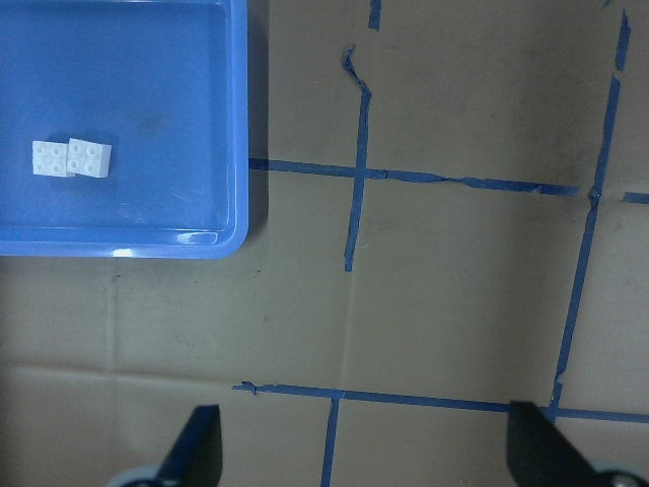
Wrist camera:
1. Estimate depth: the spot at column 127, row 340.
50.5 cm
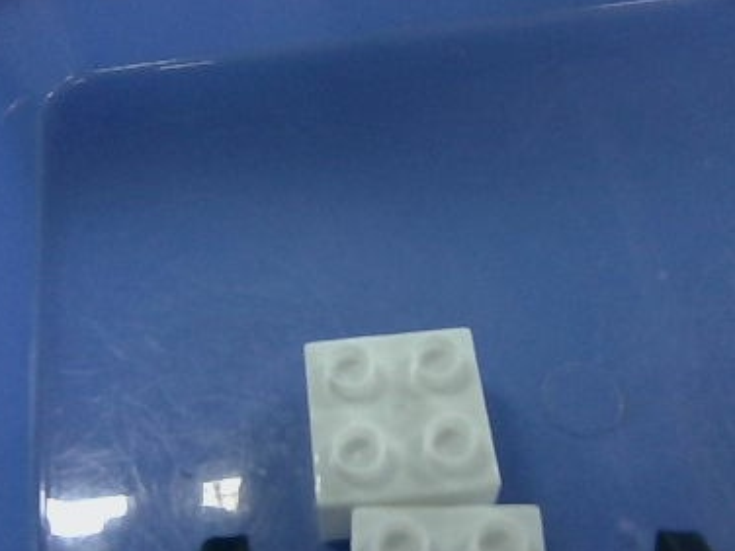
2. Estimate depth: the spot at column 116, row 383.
18.9 cm
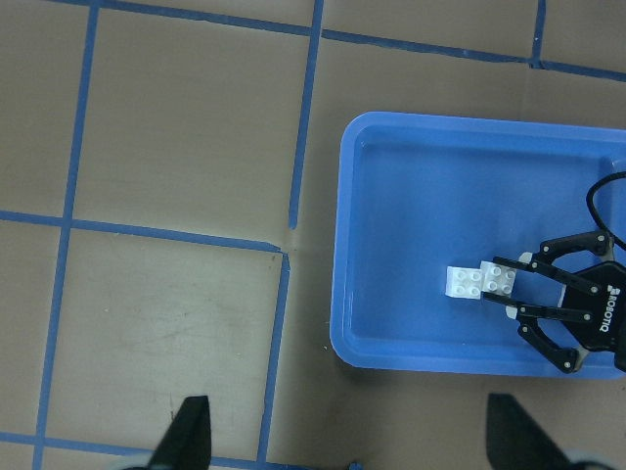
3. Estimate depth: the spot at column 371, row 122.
46.4 cm
